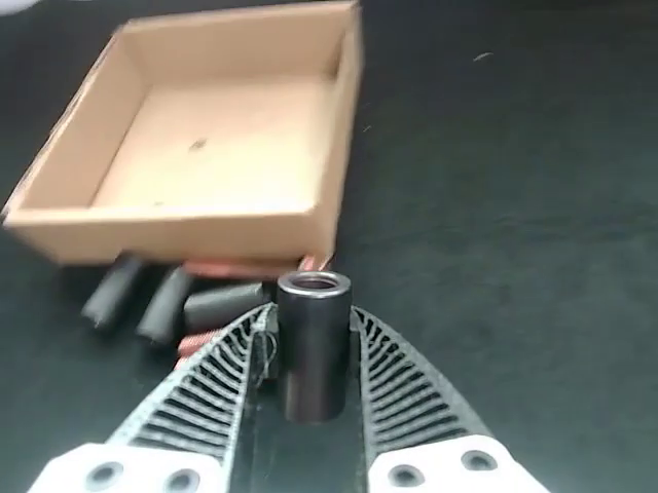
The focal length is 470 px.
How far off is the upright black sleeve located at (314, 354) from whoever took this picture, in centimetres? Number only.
11.8
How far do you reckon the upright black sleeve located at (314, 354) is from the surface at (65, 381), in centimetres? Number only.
18.2
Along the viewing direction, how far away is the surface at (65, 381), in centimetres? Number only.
23.9
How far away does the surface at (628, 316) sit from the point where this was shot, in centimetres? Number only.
19.4
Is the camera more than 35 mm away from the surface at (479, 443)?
yep
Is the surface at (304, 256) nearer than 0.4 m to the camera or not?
yep
